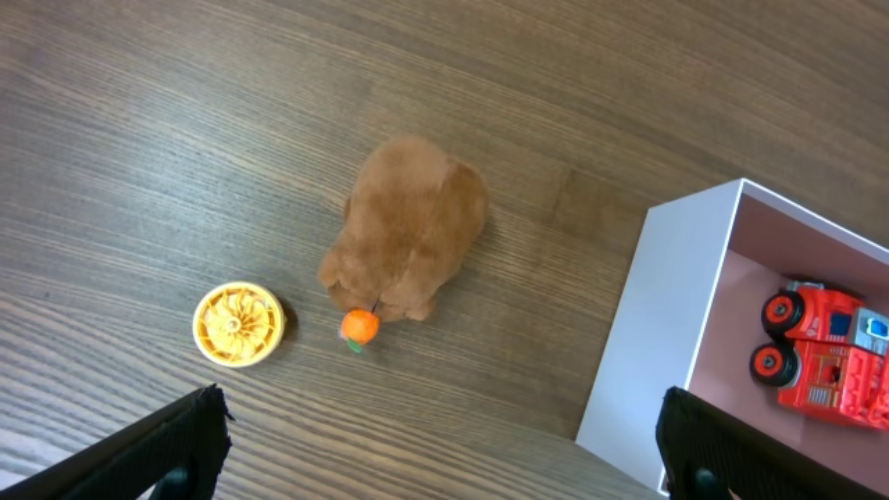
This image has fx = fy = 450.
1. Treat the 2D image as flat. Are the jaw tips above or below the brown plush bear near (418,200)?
below
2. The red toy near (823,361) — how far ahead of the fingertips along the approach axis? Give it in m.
0.178
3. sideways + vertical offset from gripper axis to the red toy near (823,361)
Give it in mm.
267 right; 136 down
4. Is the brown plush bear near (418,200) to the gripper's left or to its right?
left
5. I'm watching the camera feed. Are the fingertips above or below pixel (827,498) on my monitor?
above
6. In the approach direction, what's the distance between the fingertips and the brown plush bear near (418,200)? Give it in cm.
15.0
